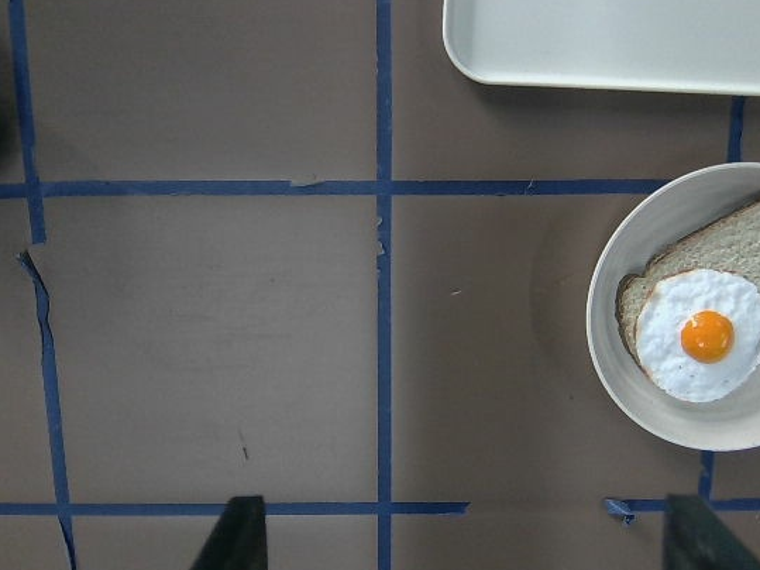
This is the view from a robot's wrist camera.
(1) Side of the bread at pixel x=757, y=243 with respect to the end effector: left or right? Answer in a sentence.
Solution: Horizontally, the bread at pixel x=757, y=243 is offset from the gripper to the right.
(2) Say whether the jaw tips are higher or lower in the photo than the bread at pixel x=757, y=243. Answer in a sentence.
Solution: In the photo, the jaw tips appear lower than the bread at pixel x=757, y=243.
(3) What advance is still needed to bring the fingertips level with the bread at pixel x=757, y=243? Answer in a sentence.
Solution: The forward distance from the fingertips along the gripper's axis to the bread at pixel x=757, y=243 is 0.290 m.
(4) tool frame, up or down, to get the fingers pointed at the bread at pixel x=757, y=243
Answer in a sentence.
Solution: For pointing at the bread at pixel x=757, y=243, the required vertical shift in the tool frame is up.
